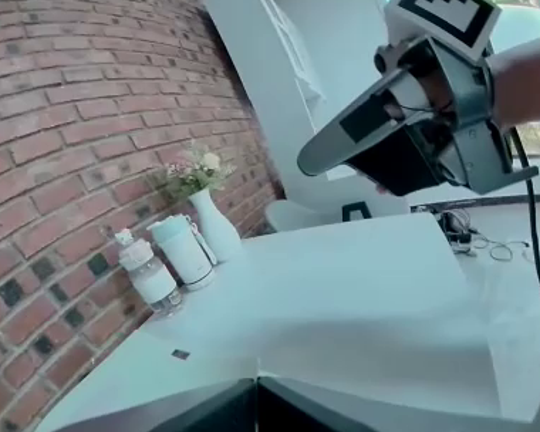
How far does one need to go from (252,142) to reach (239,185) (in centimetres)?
30.5

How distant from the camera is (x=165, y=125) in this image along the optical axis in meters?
0.631

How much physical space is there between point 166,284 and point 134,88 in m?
0.582

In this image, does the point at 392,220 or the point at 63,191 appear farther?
the point at 392,220

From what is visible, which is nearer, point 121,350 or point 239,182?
point 121,350

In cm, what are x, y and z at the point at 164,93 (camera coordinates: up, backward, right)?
(42.5, -65.0, -33.5)

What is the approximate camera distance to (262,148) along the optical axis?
1.185 m

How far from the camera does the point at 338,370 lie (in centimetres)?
19.1

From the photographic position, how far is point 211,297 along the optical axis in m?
0.417

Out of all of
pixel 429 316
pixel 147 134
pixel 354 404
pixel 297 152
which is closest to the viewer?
pixel 354 404

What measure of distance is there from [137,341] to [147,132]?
0.554 meters

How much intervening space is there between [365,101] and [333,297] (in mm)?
267

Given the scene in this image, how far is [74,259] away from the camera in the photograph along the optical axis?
1.080ft

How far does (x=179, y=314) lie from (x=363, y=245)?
1.347ft

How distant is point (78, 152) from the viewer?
386mm

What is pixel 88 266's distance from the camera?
1.151ft

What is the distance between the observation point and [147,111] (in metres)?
0.579

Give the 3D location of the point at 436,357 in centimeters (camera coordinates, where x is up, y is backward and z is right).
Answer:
(-13.6, -16.4, 18.2)

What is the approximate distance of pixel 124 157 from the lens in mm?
489

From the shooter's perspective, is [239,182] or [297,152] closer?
[239,182]

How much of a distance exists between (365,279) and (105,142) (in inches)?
25.07

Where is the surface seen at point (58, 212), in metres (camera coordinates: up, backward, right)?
(0.033, -0.325, -0.419)

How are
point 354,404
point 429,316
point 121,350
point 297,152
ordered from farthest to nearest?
1. point 297,152
2. point 121,350
3. point 429,316
4. point 354,404
